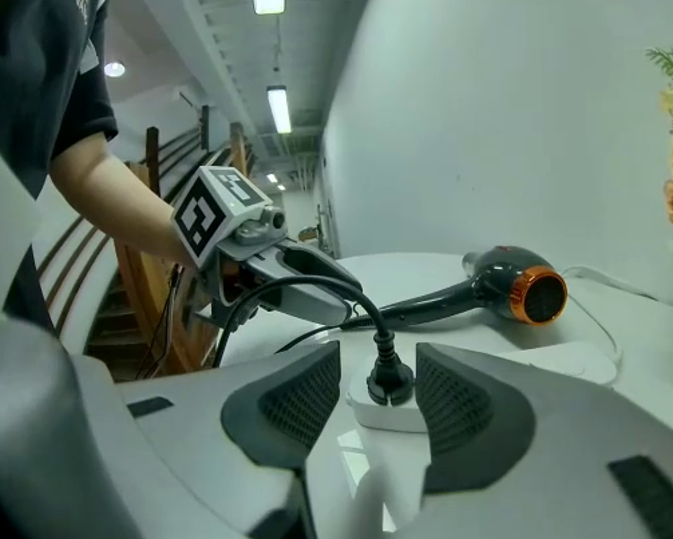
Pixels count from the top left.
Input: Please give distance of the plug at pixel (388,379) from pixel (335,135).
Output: roughly 2.675 m
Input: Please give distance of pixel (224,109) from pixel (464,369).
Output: roughly 3.583 m
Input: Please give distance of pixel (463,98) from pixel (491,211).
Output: roughly 0.333 m
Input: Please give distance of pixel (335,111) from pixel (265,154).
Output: roughly 2.478 m
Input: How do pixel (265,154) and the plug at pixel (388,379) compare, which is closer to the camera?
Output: the plug at pixel (388,379)
